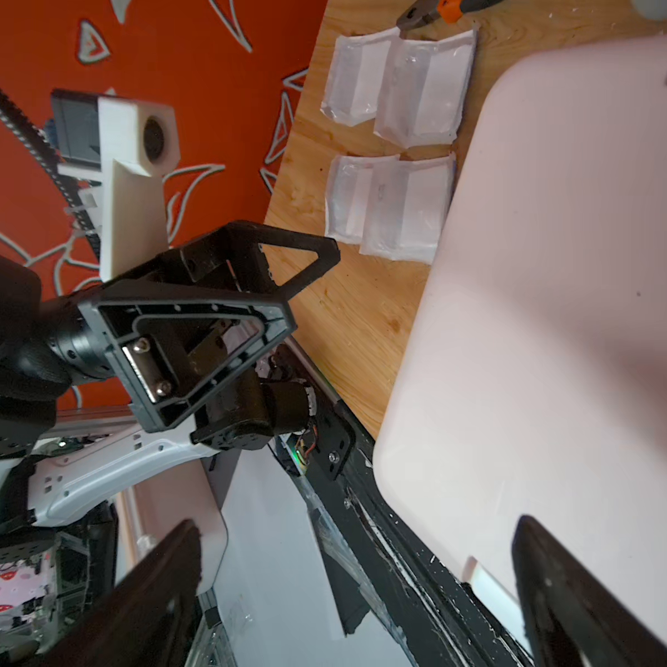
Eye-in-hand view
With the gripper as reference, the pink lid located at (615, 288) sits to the right.
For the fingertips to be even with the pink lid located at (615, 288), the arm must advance 5.8 centimetres.
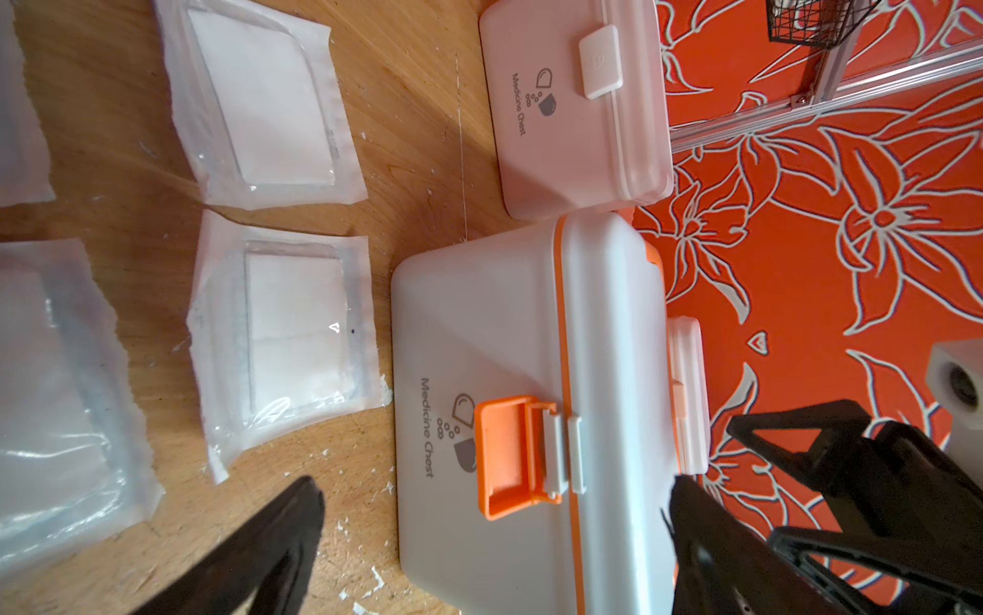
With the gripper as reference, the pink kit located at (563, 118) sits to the right.
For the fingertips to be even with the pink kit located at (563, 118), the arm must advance 29.5 centimetres.
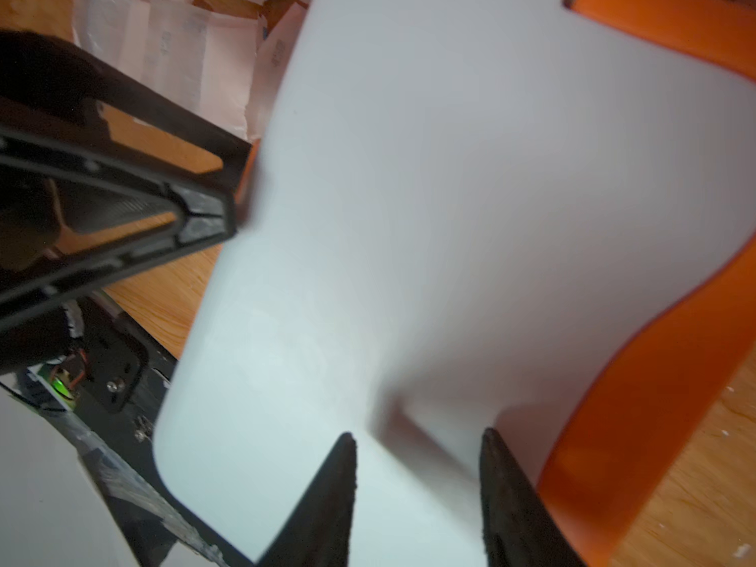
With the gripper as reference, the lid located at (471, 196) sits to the right.
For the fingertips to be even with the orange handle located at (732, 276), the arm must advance 0.9 centimetres.
